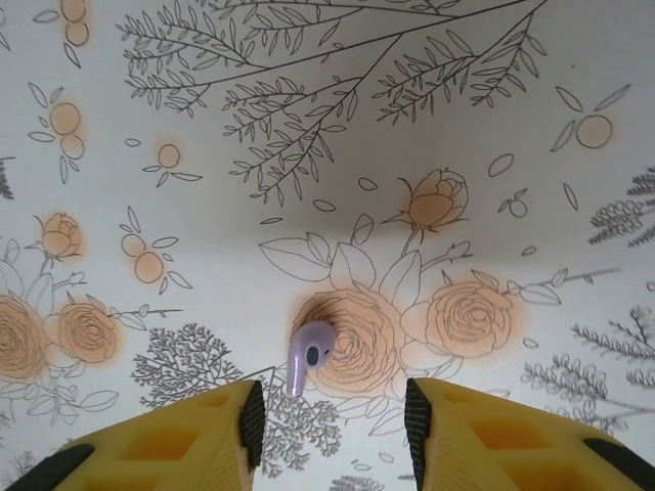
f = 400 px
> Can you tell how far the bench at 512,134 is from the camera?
The bench at 512,134 appears at a camera distance of 11.5 cm.
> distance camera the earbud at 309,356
Along the camera's viewing axis, the earbud at 309,356 is 12.8 cm out.
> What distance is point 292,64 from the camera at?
Point 292,64 lies at roughly 12.4 cm from the camera.
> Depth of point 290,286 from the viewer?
The camera is separated from point 290,286 by 13.8 cm.
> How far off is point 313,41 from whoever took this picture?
The z-distance from the camera to point 313,41 is 12.1 cm.
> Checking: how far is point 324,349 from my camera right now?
Measured from the camera, point 324,349 is 13.1 cm away.
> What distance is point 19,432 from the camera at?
The distance from the camera to point 19,432 is 17.9 cm.
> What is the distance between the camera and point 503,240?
Point 503,240 lies at roughly 12.1 cm from the camera.
